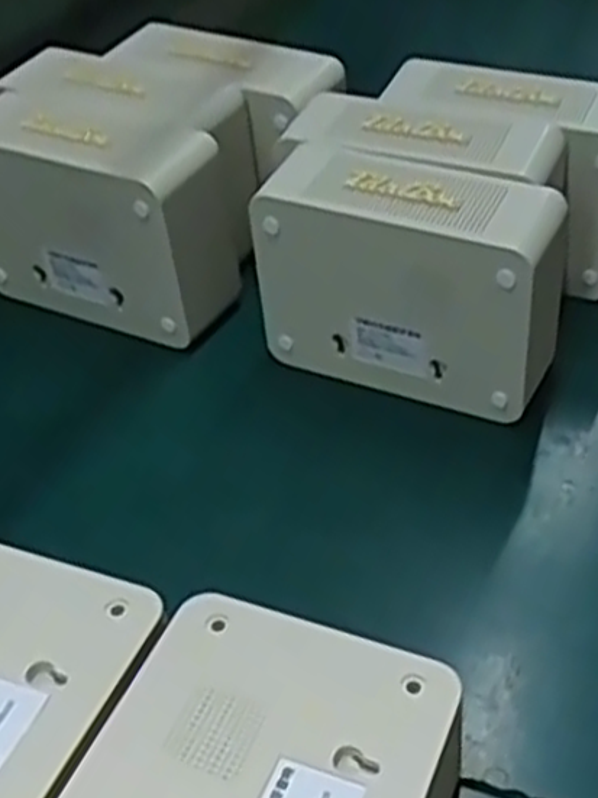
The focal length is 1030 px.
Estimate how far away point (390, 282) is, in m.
0.48
